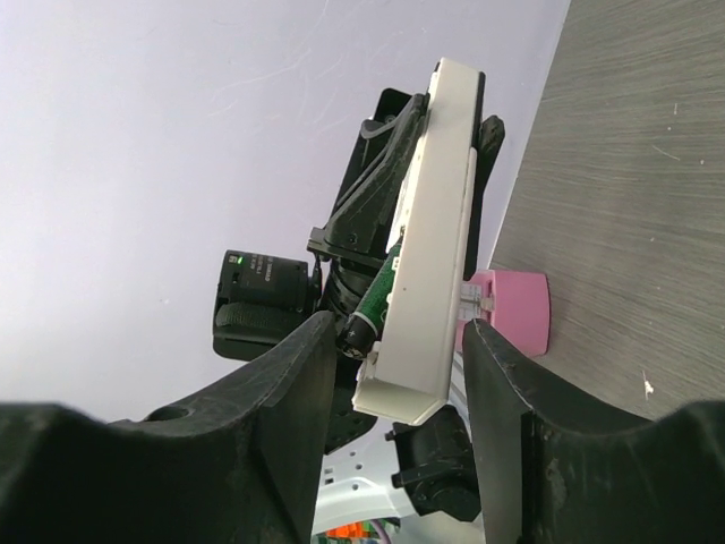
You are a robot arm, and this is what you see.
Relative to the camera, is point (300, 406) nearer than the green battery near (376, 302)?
Yes
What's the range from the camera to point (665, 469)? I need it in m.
0.039
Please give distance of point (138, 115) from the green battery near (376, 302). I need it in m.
0.592
